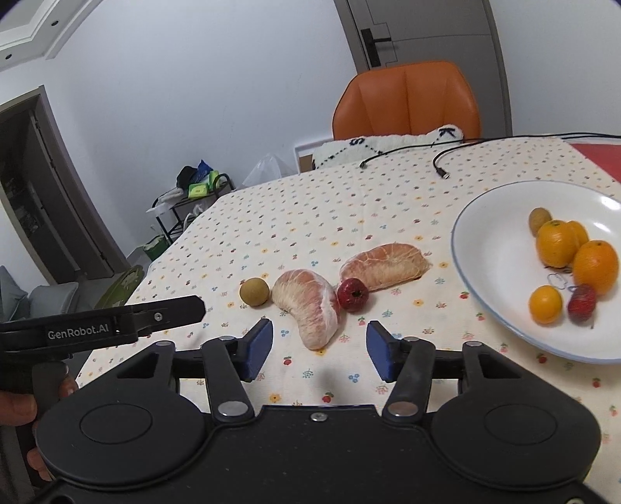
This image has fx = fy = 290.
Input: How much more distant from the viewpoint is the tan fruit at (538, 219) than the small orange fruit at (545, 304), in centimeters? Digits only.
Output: 6.1
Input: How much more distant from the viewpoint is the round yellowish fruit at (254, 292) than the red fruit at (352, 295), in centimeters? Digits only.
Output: 4.1
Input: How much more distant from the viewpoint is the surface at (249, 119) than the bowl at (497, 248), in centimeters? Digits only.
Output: 143.7
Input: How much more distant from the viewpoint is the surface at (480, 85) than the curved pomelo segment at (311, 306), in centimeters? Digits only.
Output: 106.2
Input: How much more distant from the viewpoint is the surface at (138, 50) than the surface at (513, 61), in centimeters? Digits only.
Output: 32.9
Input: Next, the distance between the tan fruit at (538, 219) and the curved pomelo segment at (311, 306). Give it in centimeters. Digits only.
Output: 21.4
